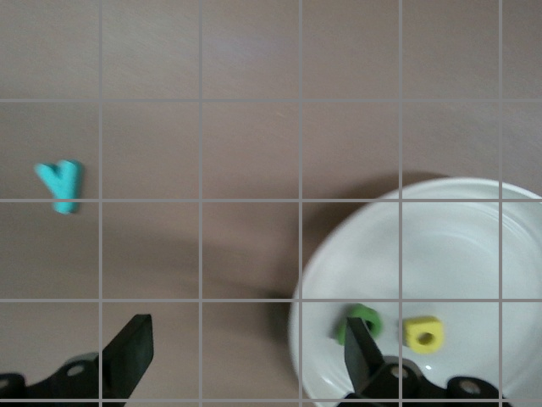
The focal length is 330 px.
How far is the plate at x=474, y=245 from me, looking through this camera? The distance between the lens and the plate at x=474, y=245 is 8.5 inches.
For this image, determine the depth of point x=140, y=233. Point x=140, y=233 is at a depth of 8.7 inches.
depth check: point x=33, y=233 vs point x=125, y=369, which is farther Checking point x=33, y=233 against point x=125, y=369, the farther from the camera turns out to be point x=33, y=233.
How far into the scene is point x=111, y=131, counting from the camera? In this image, the depth of point x=111, y=131 is roughly 8.1 inches.
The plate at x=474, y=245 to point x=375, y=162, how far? As the crow flies, the plate at x=474, y=245 to point x=375, y=162 is 3.4 inches.
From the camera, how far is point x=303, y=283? Measured from the camera, point x=303, y=283 is 8.0 inches away.
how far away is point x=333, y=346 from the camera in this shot Point x=333, y=346 lies at roughly 9.1 inches from the camera.
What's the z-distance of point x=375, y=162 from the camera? Point x=375, y=162 is at a depth of 8.2 inches.
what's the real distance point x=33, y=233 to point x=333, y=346 A straight line from point x=33, y=233 to point x=333, y=346 would be 8.8 inches long.
